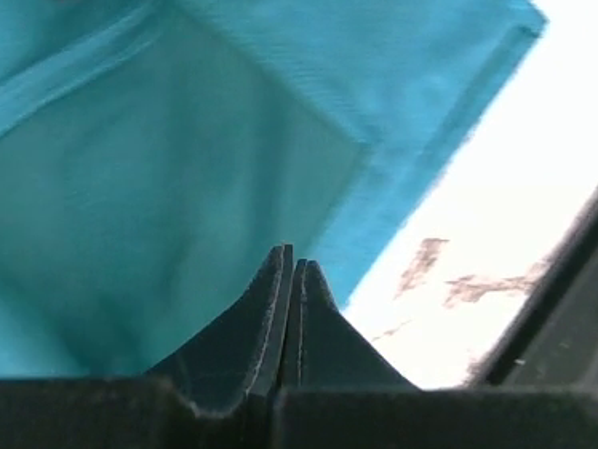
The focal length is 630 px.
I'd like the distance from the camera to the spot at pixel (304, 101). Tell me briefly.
Estimated at 18.2 centimetres.

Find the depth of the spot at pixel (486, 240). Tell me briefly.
24.0 centimetres, roughly.

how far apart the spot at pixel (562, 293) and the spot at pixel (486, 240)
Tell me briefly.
approx 6.1 centimetres

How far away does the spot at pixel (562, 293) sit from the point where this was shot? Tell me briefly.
Close to 27.5 centimetres.

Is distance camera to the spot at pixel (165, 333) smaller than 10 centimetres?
no

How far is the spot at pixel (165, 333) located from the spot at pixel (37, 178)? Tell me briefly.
approx 5.8 centimetres

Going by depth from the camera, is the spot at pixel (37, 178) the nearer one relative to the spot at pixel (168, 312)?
yes

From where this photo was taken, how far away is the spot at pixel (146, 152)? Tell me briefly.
About 16.6 centimetres from the camera.

